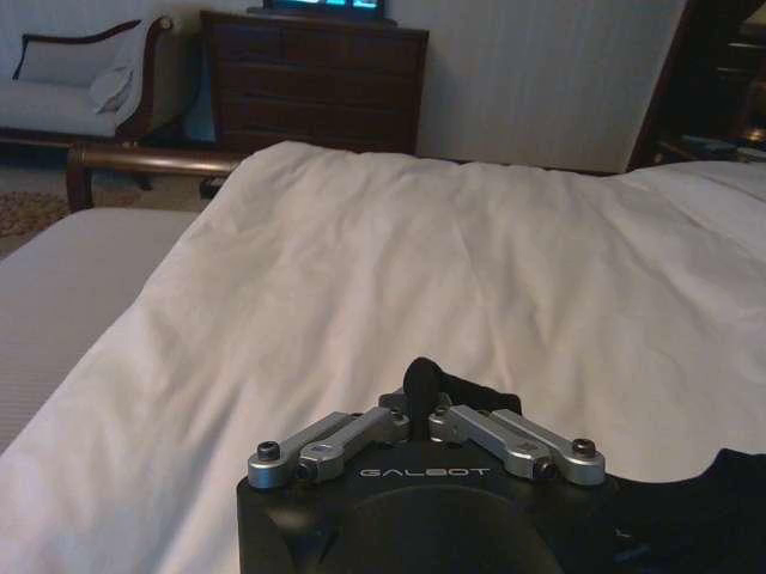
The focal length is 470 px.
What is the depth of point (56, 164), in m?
2.73
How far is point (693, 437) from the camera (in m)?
0.49
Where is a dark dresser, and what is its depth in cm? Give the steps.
Pixel: (326, 83)
Endpoints: (210, 81), (421, 82)
Size in pixels = √((421 − 210)² + (82 − 81)²) = 211 px
Actual size ≈ 113.5 cm
Distance = focal length × actual size / size in pixels = 470 × 113.5 / 211 = 252.8 cm
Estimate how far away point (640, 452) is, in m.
0.47
